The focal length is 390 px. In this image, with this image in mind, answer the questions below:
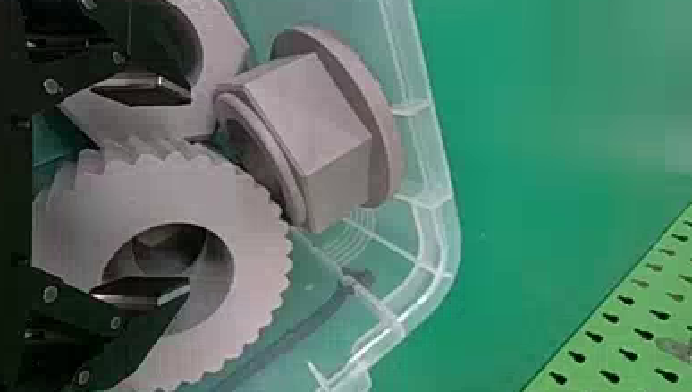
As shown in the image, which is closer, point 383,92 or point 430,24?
point 383,92

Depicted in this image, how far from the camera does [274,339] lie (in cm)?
21.3

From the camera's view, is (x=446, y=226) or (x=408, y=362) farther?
(x=408, y=362)

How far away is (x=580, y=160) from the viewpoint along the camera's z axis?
1.680ft

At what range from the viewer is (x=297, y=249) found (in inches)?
10.48

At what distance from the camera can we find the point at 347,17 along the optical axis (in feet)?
0.515

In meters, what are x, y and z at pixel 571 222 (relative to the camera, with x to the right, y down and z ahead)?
(0.321, 0.038, 0.540)

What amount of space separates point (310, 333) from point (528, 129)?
0.359m

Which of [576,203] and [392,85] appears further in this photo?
[576,203]

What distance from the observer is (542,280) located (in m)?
0.536

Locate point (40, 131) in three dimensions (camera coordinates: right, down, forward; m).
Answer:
(-0.159, -0.034, 0.203)

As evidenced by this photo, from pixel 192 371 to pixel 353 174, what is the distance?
11.9 cm

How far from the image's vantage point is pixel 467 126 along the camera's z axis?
38.6 cm

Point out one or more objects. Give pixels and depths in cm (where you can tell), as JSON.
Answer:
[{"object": "toothed gray ring", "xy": [253, 206]}, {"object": "flanged gray nut", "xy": [319, 120], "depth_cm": 16.4}]

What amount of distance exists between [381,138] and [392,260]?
80 millimetres

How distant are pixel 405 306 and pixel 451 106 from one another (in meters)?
0.237

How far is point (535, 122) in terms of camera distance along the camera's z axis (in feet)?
1.448

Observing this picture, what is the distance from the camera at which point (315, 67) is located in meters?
0.167
